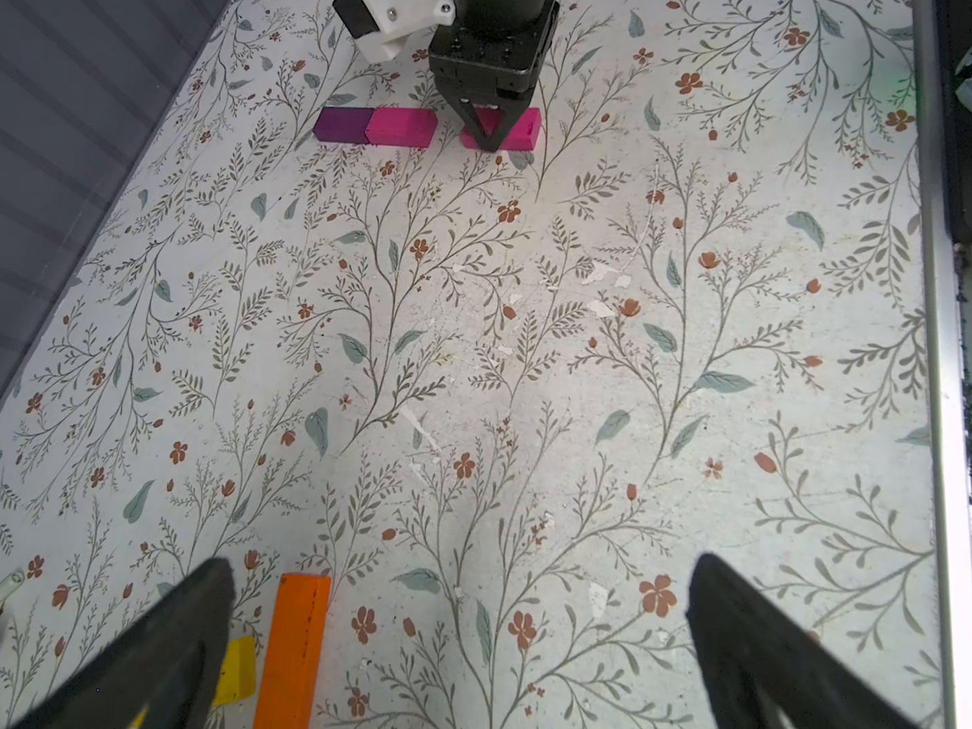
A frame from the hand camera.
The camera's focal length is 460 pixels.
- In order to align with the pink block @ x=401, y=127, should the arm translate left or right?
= left
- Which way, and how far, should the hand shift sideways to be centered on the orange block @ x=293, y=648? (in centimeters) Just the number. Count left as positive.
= +9.5
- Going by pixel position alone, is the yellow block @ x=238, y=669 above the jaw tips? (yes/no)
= no
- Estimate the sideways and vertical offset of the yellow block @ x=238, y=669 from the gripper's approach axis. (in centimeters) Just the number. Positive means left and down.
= [+13.0, +21.1]
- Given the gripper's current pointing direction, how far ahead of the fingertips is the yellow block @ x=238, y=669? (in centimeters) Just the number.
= 9.4
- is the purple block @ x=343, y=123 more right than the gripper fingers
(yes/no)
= no
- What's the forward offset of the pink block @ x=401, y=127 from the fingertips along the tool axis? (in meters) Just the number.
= 0.365
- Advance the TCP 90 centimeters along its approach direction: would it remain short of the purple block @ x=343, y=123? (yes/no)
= no
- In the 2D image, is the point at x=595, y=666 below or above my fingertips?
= below
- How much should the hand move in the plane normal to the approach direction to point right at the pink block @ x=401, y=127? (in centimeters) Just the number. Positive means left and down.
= [+4.8, -4.4]
